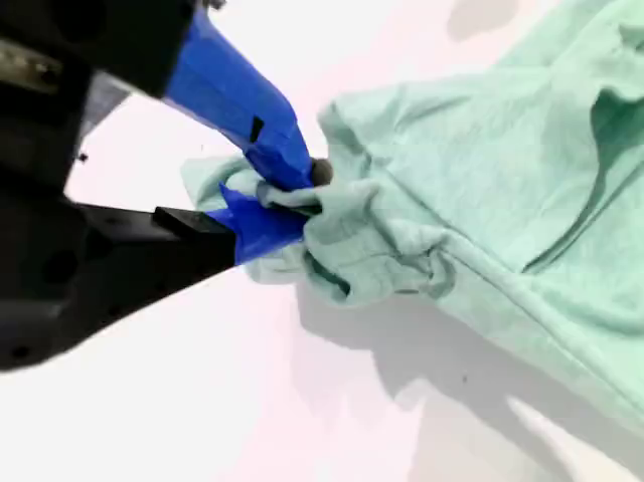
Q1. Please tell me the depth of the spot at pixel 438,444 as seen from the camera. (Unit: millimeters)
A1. 132 mm

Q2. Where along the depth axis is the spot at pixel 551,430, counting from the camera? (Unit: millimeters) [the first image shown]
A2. 111 mm

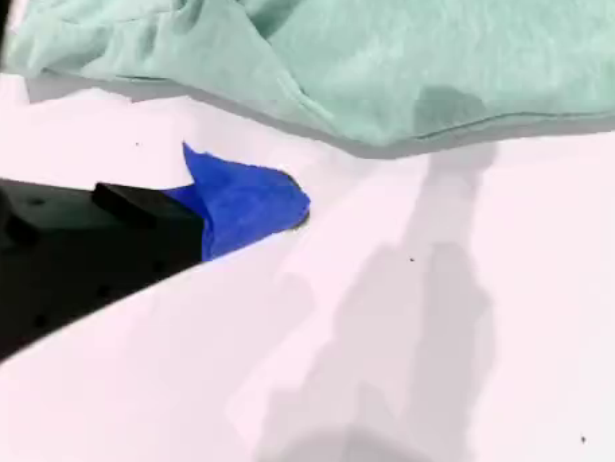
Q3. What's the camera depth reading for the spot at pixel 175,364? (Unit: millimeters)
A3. 177 mm

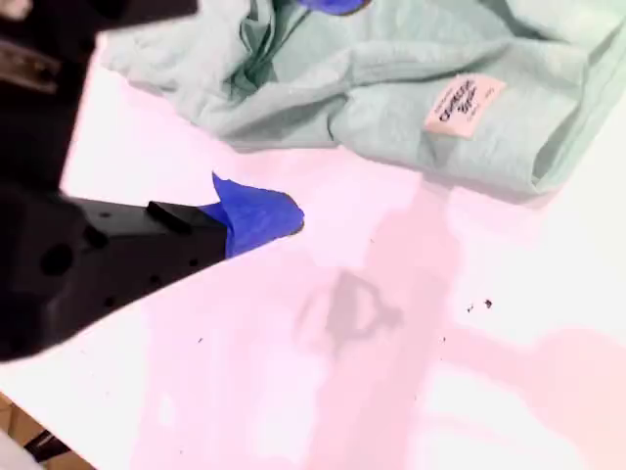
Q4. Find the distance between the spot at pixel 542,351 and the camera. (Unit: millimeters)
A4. 131 mm

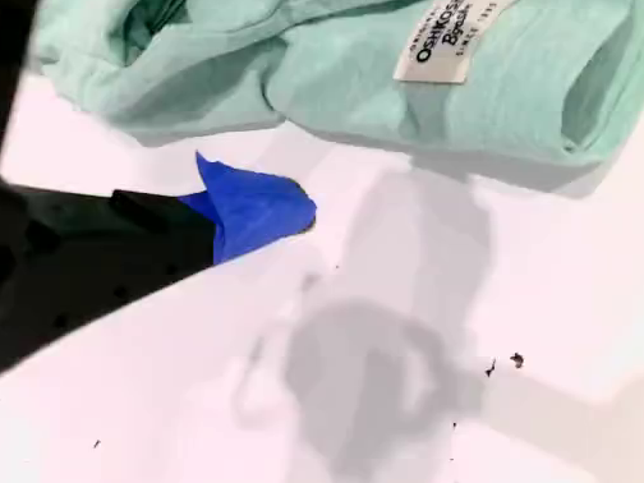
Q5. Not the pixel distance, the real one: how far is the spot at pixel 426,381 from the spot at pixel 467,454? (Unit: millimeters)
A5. 19 mm

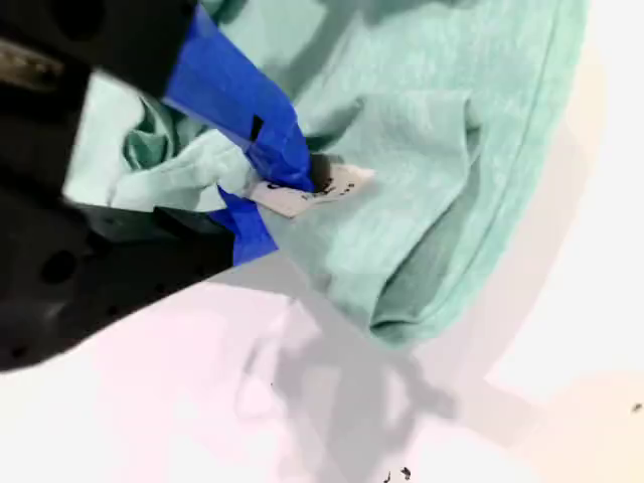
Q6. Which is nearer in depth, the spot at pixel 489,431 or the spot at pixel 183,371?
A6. the spot at pixel 489,431

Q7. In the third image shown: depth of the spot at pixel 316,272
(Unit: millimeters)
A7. 196 mm

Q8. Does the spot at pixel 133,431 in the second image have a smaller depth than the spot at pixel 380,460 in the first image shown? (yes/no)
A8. no

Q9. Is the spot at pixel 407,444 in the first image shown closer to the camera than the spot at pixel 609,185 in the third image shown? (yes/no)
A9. no

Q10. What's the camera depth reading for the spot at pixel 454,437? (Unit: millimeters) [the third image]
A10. 151 mm

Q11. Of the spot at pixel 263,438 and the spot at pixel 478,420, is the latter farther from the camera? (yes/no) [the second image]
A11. no

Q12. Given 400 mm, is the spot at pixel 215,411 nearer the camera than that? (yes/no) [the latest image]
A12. yes

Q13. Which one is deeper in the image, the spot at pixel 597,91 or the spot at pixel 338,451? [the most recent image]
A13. the spot at pixel 338,451

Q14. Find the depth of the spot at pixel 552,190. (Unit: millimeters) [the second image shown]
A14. 117 mm

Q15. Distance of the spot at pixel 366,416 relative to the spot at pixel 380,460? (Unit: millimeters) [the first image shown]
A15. 16 mm

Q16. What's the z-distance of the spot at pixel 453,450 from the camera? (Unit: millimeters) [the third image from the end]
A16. 152 mm

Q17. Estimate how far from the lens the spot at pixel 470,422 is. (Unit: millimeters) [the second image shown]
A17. 113 mm

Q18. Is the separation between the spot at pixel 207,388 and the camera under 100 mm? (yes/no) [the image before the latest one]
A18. no

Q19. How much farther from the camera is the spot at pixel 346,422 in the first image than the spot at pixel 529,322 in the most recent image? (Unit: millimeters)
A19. 58 mm

